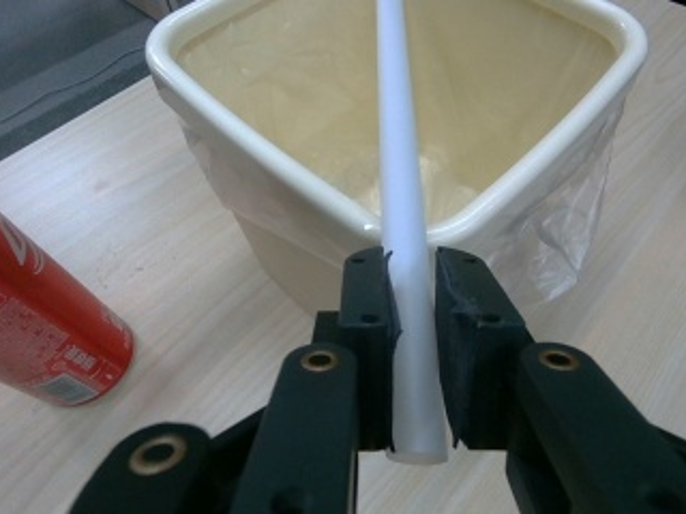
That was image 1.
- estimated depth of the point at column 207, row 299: 29.6 centimeters.
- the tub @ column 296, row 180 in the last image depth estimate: 14.6 centimeters.
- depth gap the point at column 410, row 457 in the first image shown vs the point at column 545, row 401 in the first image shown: 2.5 centimeters.
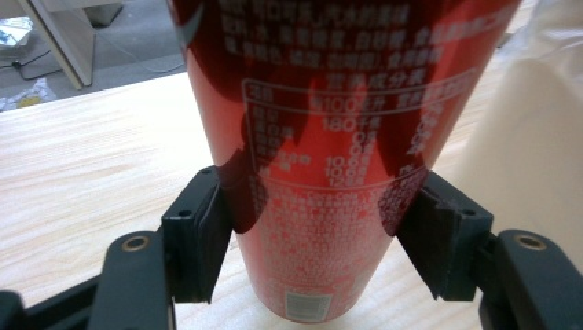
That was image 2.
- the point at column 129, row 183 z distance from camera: 21.3 centimeters.
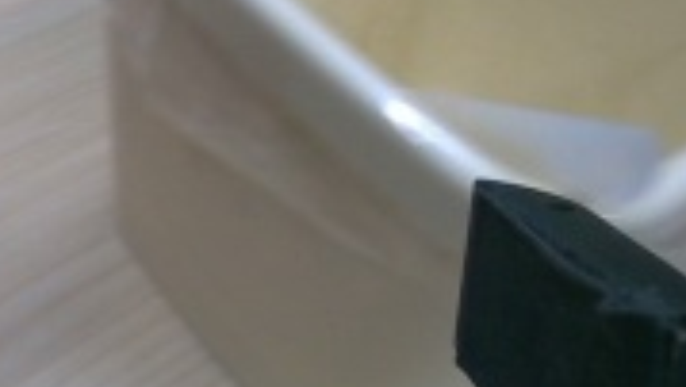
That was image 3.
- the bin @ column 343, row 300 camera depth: 19.8 centimeters.
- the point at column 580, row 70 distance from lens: 30.5 centimeters.
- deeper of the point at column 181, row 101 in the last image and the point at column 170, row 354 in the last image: The point at column 170, row 354 in the last image.
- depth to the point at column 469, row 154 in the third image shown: 14.8 centimeters.
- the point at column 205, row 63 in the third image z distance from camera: 18.0 centimeters.
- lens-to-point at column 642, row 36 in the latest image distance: 28.4 centimeters.
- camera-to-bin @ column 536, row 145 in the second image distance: 13.2 centimeters.
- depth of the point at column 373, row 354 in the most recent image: 20.5 centimeters.
